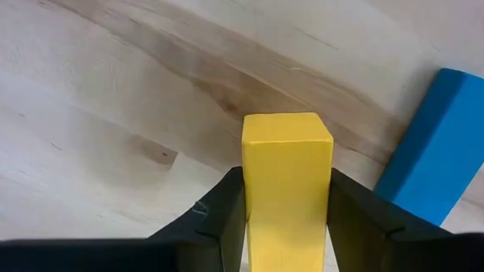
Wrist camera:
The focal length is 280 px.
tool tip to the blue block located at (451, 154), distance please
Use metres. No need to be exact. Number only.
0.06
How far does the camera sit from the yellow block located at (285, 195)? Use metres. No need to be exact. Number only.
0.10
